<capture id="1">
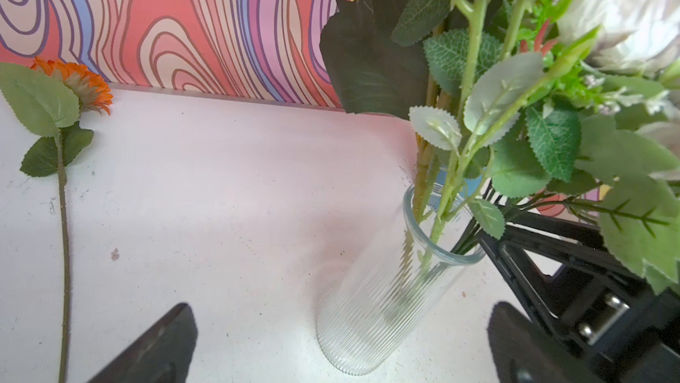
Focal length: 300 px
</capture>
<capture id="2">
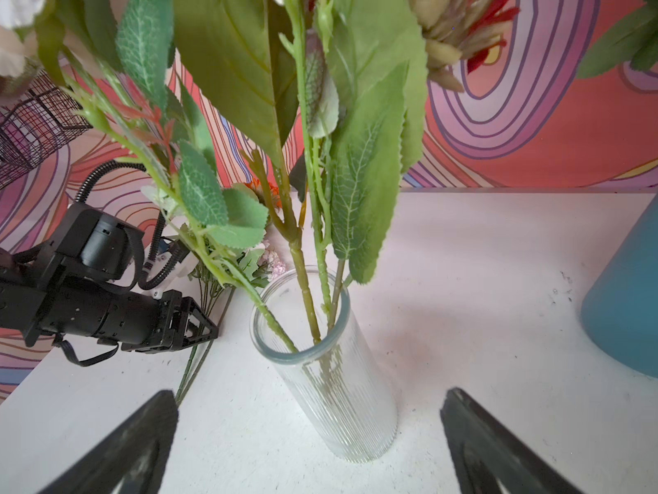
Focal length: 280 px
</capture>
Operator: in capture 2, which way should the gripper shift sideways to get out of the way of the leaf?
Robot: right
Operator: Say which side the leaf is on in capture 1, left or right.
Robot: left
